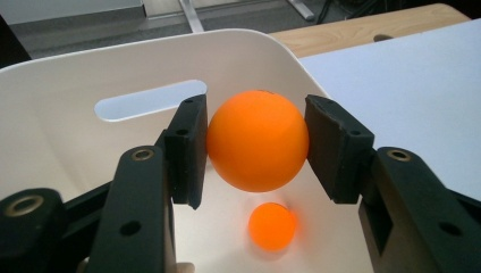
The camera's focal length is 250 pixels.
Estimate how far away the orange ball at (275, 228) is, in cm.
21.8
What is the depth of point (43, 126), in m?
0.159
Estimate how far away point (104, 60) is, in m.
0.148
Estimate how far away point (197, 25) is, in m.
1.492
